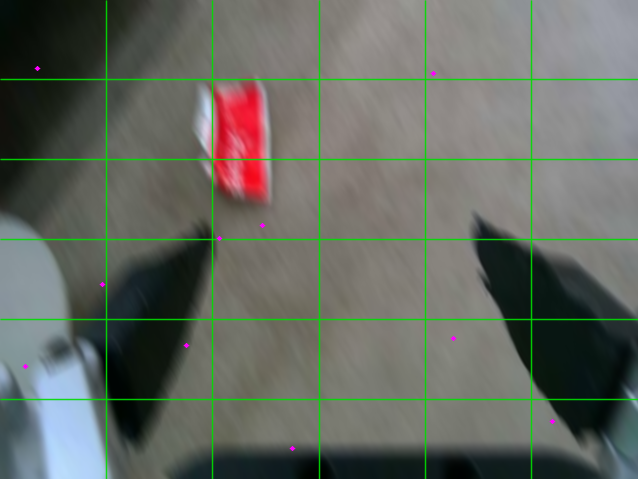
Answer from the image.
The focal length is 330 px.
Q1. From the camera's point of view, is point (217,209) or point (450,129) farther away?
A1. point (217,209)

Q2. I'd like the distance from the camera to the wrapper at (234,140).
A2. 48.9 centimetres

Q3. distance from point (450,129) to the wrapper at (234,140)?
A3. 31.1 centimetres

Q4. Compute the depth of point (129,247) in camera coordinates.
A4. 52.0 centimetres

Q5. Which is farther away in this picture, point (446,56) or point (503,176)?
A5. point (446,56)

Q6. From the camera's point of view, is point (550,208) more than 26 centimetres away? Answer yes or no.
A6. yes

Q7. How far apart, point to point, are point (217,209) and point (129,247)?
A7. 16.0 centimetres

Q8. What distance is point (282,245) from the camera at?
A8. 44.7 centimetres

